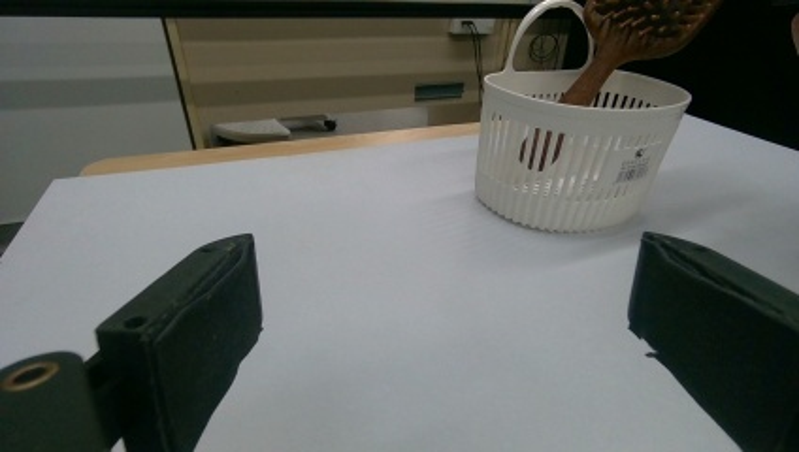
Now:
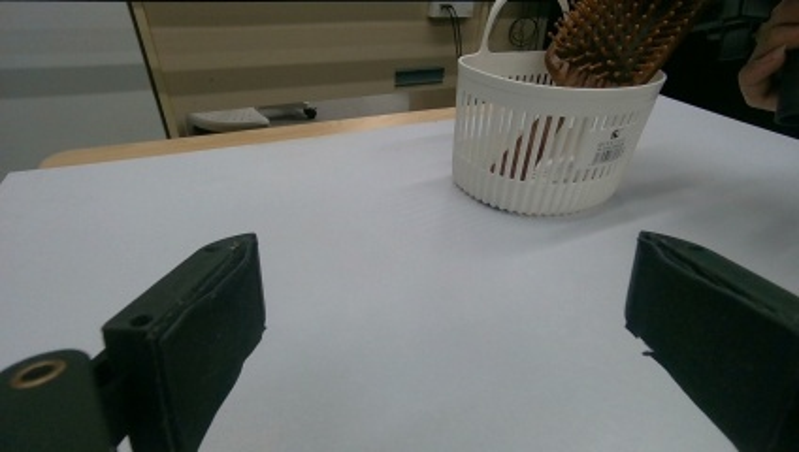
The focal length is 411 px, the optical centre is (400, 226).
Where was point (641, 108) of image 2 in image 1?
[666, 128]
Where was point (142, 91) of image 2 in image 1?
[171, 102]
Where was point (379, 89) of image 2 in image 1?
[397, 103]
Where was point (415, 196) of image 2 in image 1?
[438, 210]
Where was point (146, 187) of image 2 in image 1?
[178, 195]
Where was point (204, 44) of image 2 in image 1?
[231, 58]
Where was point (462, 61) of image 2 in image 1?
[488, 79]
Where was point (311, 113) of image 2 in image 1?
[331, 125]
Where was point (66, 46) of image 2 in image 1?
[103, 59]
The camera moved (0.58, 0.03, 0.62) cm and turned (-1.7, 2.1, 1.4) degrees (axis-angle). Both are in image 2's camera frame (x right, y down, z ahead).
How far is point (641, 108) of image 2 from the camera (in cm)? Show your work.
Same point in image 1: (666, 128)
Lens distortion: small
With the camera's turn undone = (666, 128) rotated by (1.7, -2.1, -1.4) degrees = (644, 111)
Shift in x = 644 - 641 = 3 px, too small to triangulate
Estimated depth ≈ 28.0 cm
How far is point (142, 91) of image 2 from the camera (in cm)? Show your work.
Same point in image 1: (171, 102)
Lens distortion: small
With the camera's turn undone = (171, 102) rotated by (1.7, -2.1, -1.4) degrees = (145, 92)
Shift in x = 145 - 142 = 3 px, too small to triangulate
Estimated depth ≈ 118.4 cm
